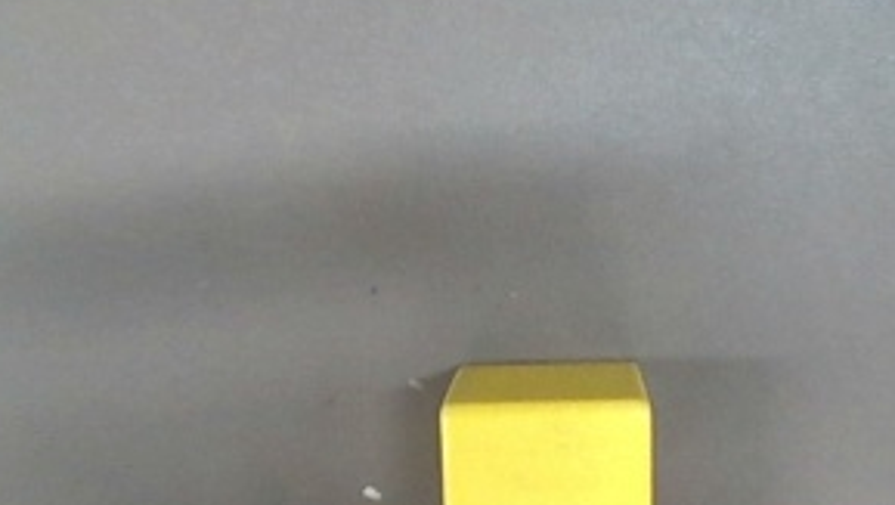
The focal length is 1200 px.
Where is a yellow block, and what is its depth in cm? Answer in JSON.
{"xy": [549, 481], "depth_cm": 28.6}
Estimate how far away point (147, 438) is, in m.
0.335
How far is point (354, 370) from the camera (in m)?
0.330
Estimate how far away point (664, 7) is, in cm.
31.1
